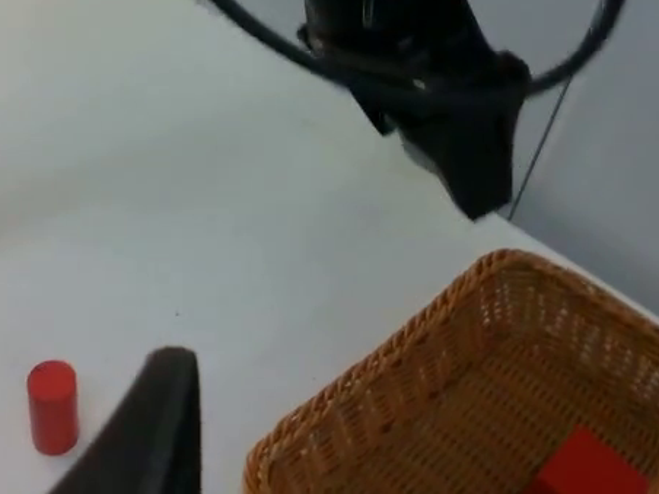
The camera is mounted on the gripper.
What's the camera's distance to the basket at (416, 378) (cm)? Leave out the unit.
58.1
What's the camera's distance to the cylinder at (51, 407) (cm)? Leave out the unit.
51.7
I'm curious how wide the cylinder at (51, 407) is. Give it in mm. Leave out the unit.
27
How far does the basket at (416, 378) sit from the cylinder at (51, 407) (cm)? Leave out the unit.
23.3
